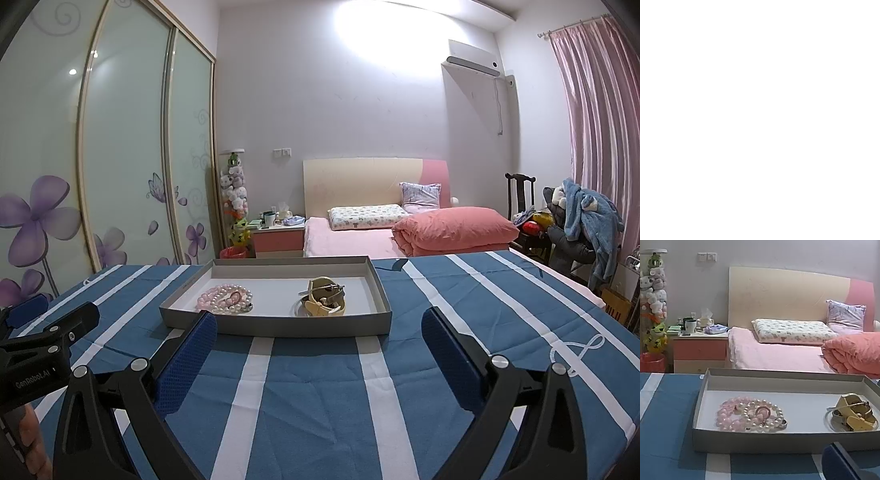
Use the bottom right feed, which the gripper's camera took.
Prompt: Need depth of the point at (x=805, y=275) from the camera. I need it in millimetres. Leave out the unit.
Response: 2275

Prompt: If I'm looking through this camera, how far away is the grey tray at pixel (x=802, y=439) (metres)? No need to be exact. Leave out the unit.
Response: 0.30

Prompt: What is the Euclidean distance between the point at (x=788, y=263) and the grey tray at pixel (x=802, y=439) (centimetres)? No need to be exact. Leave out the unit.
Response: 222

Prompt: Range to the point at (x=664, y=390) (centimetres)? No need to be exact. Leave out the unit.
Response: 44

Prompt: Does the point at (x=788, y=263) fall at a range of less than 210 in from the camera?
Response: Yep.

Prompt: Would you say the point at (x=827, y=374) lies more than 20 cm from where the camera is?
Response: Yep.

